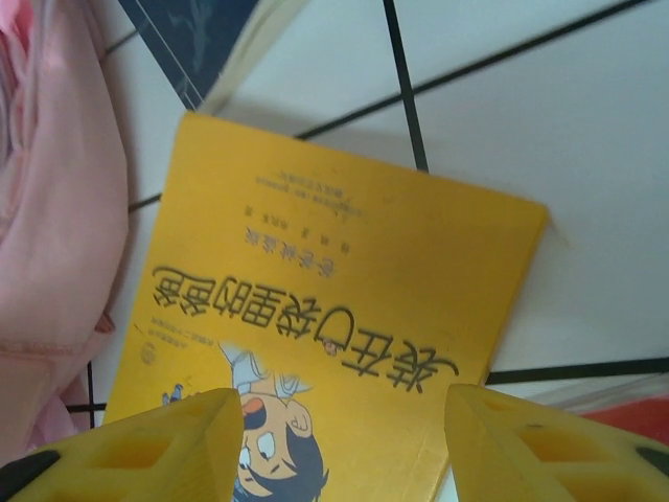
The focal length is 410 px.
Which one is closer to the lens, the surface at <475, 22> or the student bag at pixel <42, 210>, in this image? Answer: the surface at <475, 22>
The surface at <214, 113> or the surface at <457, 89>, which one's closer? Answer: the surface at <457, 89>
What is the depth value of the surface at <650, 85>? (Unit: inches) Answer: around 4.5 inches
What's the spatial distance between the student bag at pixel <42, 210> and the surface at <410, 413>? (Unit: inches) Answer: around 7.5 inches
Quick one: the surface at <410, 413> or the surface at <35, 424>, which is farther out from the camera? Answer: the surface at <35, 424>
